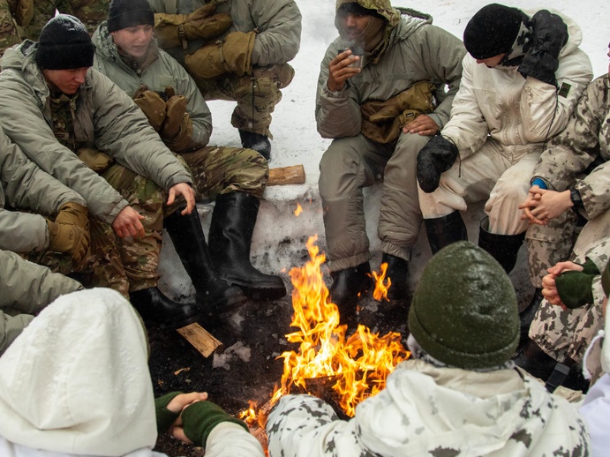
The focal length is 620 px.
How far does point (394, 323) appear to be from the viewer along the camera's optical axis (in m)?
4.94

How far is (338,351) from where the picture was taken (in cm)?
448

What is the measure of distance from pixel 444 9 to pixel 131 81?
471 cm

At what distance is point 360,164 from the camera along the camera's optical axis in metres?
5.20

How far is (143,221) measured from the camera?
4.75 meters

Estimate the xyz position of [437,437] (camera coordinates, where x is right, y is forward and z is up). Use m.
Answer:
(0.39, 1.87, -0.62)

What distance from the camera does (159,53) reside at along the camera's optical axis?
5314 millimetres

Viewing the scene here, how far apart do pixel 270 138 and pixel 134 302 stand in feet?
7.43

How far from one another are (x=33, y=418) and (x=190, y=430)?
3.15 feet

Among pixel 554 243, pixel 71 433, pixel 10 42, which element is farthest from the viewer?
pixel 10 42

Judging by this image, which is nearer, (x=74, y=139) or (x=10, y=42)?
(x=74, y=139)

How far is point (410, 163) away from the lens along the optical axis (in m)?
4.93

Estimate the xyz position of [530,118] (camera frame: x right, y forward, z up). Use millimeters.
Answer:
(1639, 4576, 803)

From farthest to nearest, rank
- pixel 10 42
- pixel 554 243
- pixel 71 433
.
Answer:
pixel 10 42 → pixel 554 243 → pixel 71 433

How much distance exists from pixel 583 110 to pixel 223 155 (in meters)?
2.81

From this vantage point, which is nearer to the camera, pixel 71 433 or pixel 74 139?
pixel 71 433

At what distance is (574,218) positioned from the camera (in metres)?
4.45

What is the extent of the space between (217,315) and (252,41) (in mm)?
2497

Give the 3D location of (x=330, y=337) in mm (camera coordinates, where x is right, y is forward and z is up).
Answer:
(191, 4715, -828)

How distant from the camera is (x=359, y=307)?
5.06 meters

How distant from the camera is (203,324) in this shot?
4.81 meters

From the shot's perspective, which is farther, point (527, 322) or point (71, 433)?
point (527, 322)

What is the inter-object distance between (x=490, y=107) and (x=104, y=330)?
12.2 ft
